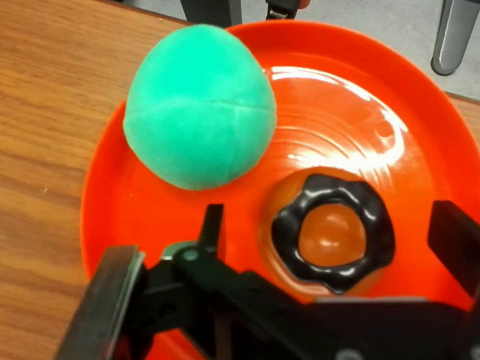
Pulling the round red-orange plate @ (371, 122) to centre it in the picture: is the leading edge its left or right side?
left
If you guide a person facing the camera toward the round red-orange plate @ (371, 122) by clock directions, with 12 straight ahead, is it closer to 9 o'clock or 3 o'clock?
9 o'clock
